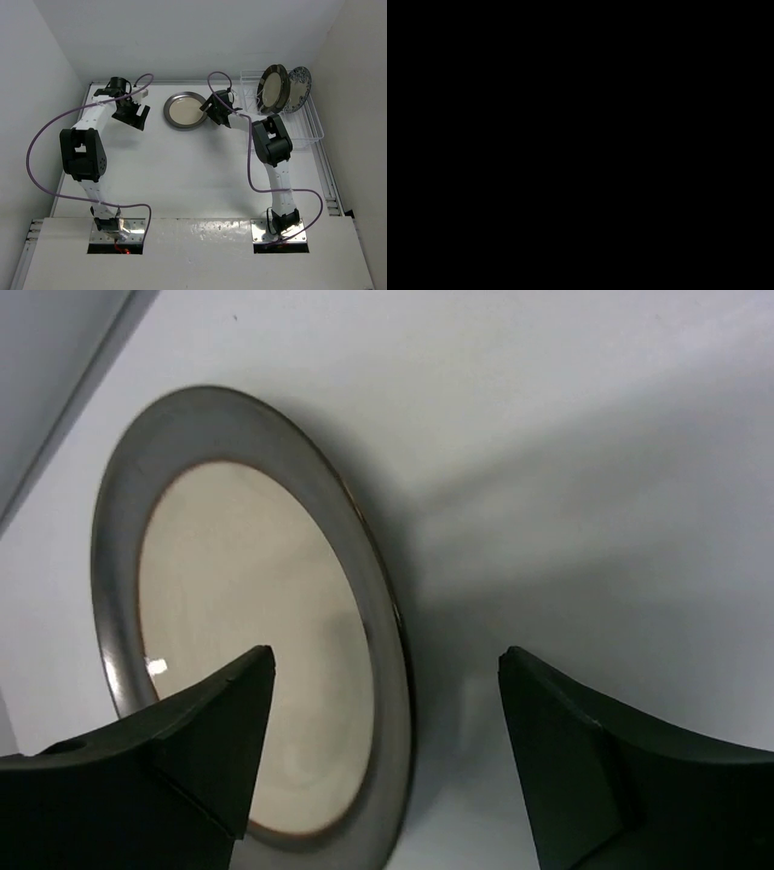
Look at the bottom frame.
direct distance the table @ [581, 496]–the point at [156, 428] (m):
0.18
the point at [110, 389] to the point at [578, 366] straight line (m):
0.28
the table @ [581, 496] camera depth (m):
0.13
